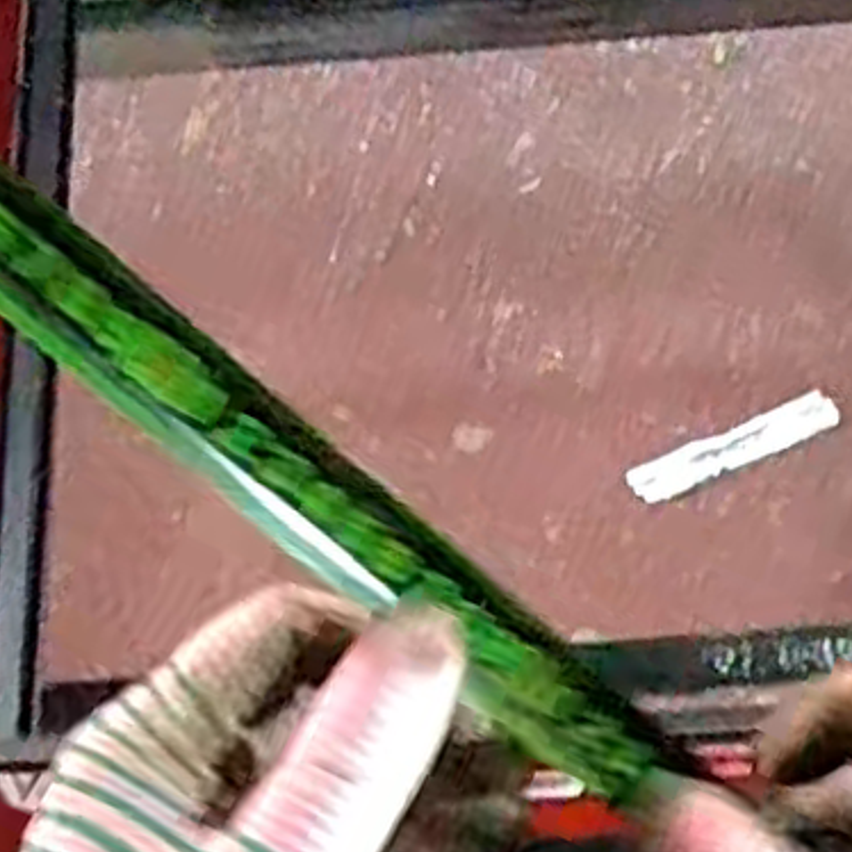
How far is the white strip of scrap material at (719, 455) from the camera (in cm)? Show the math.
Edge pixels: (631, 492), (836, 403)
Actual size ≈ 23.3 cm
Apparent size = √((836 - 631)² + (492 - 403)²) = 223 px
Focal length ≈ 1470 px
Depth = focal length · actual size / apparent size = 1470 · 23.3 / 223 = 153.6 cm
